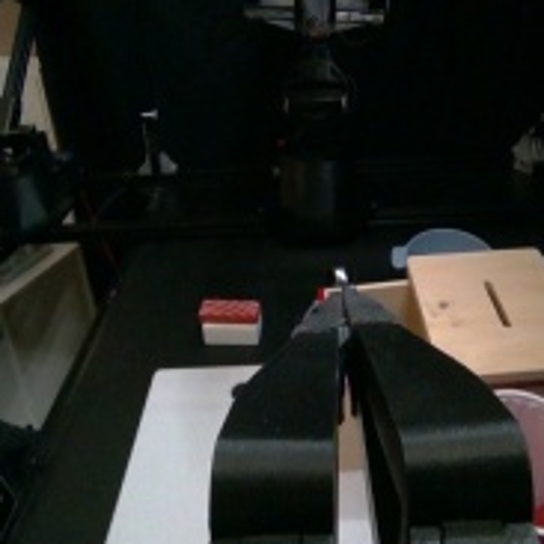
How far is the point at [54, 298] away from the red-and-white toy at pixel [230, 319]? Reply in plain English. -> It comes to 86.8cm.
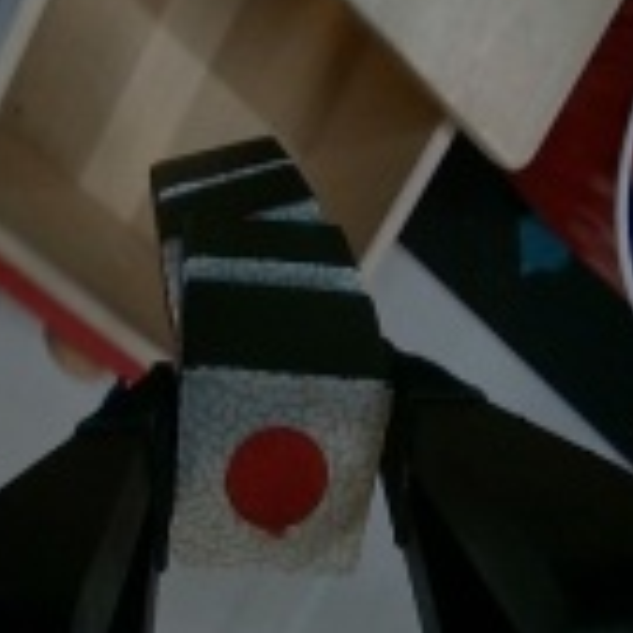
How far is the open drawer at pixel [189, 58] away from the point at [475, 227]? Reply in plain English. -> It comes to 14.7cm.
